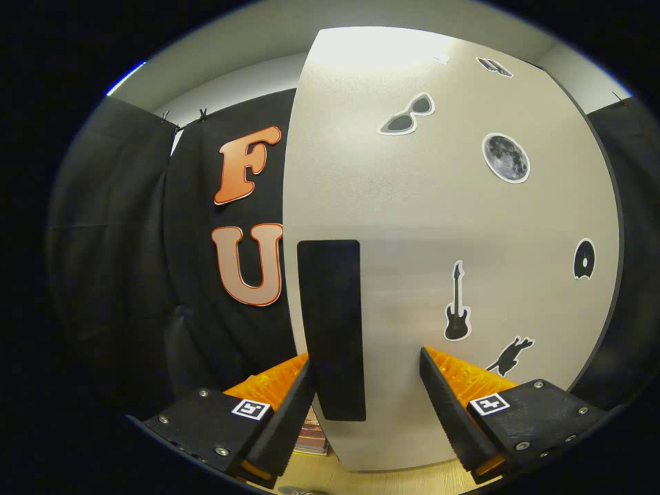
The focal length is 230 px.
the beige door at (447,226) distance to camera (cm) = 11.9
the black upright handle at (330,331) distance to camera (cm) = 11.4
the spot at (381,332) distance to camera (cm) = 12.5
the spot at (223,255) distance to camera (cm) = 68.7
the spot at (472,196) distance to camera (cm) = 11.6
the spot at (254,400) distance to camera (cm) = 7.2
